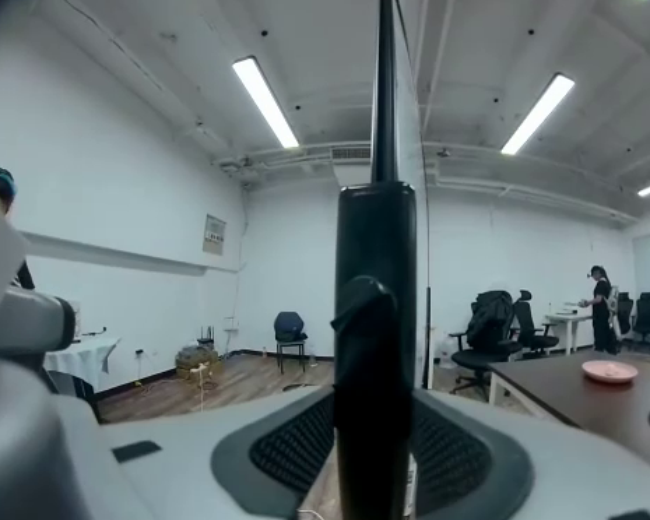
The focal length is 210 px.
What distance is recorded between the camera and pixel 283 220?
3.660 meters

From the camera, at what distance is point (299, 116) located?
2.622 meters

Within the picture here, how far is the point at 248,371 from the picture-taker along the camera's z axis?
2720 mm

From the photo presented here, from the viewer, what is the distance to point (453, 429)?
0.056 meters

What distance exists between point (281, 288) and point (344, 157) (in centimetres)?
218.5

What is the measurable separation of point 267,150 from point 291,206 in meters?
1.085

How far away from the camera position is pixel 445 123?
242.6cm

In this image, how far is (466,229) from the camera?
2.790 metres

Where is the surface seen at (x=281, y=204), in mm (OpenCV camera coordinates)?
(-762, -954, 3717)

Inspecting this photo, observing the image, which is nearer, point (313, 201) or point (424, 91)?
point (424, 91)

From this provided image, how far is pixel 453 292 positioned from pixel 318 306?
6.903ft

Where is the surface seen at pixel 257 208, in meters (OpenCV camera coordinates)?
(-1.213, -0.914, 3.838)

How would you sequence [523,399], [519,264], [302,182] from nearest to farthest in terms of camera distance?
[523,399] → [519,264] → [302,182]

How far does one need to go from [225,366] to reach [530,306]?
467.3 cm

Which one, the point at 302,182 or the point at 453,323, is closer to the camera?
the point at 453,323

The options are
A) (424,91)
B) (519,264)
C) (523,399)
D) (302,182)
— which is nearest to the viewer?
(523,399)

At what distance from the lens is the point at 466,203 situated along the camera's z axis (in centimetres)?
284.6

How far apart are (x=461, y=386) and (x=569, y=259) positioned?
3.174 meters

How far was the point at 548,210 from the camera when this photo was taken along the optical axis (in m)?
2.381

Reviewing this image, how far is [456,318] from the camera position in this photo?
8.625 ft

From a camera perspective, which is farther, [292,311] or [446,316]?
[292,311]

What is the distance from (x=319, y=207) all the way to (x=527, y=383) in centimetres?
343.2

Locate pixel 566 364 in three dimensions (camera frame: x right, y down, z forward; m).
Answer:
(1.109, 0.476, 0.501)
